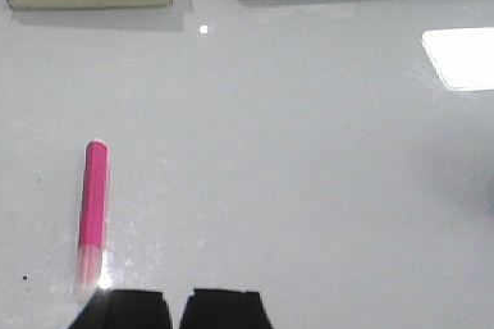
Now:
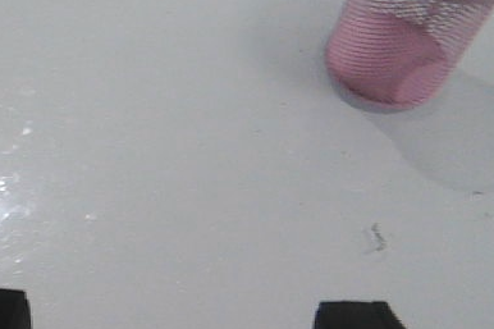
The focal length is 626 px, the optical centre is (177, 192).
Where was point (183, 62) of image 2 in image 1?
[360, 172]
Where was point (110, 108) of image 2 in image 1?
[289, 201]
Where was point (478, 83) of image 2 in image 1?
out of view
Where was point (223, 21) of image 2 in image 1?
[400, 143]
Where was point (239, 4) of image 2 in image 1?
[417, 131]
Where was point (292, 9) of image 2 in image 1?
[468, 143]
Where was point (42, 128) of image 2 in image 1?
[228, 208]
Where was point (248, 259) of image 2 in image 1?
out of view
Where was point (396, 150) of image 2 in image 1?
out of view
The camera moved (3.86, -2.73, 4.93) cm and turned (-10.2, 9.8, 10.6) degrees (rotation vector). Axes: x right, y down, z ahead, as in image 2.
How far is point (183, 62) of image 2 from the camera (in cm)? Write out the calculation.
In image 1: (360, 172)
Lens distortion: small
With the camera's turn undone = (360, 172) rotated by (10.2, -9.8, -10.6) degrees = (235, 38)
Parallax in x = 235 − 183 = 52 px
Pixels from centre = 235 − 177 = 58 px
Depth = (focal length × move right − pixels from centre × move ahead) / parallax = (626 × 3.86 − 58 × 4.93) / 52 = (2416.36 − 285.94) / 52 = 2130.42 / 52 = 41.0 cm
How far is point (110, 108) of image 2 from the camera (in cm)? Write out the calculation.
In image 1: (289, 201)
Lens distortion: small
With the camera's turn undone = (289, 201) rotated by (10.2, -9.8, -10.6) degrees = (171, 79)
Parallax in x = 171 − 110 = 61 px
Pixels from centre = 171 − 177 = -6 px
Depth = (focal length × move right − pixels from centre × move ahead) / parallax = (626 × 3.86 − (-6) × 4.93) / 61 = (2416.36 − (-29.58)) / 61 = 2445.94 / 61 = 40.1 cm
